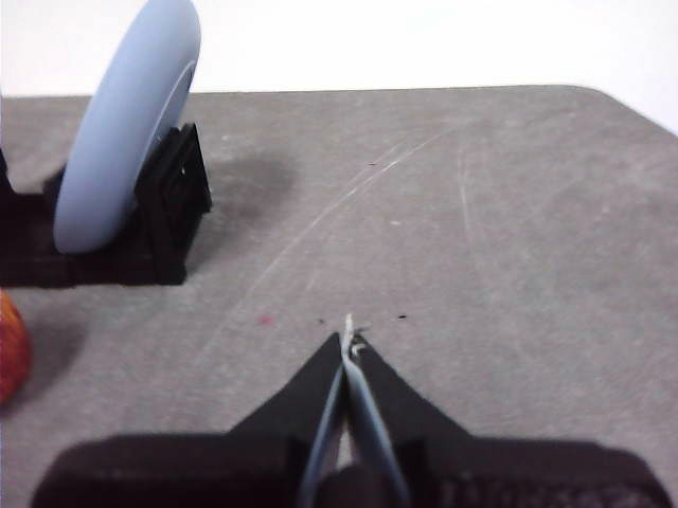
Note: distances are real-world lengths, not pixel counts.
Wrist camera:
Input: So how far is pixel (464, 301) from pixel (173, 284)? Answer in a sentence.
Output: It comes to 204 millimeters.
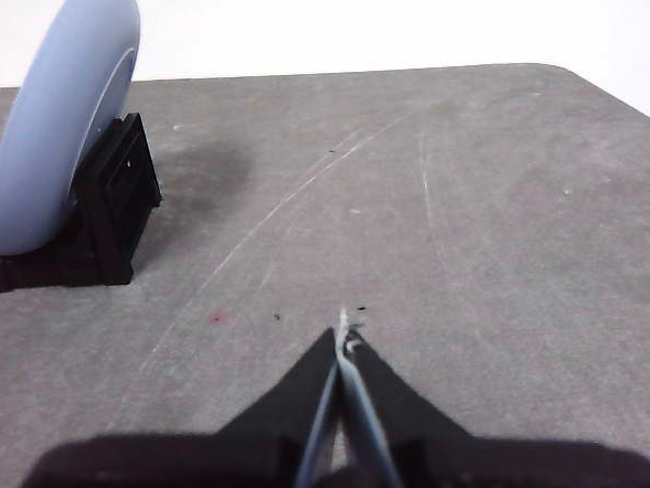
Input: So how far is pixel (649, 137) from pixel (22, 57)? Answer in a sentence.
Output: It comes to 791 millimeters.
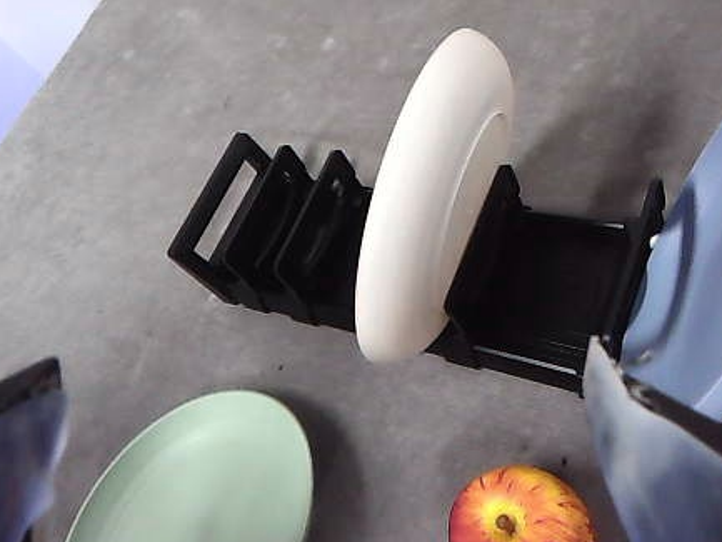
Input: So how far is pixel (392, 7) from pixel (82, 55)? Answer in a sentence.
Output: It comes to 452 millimeters.
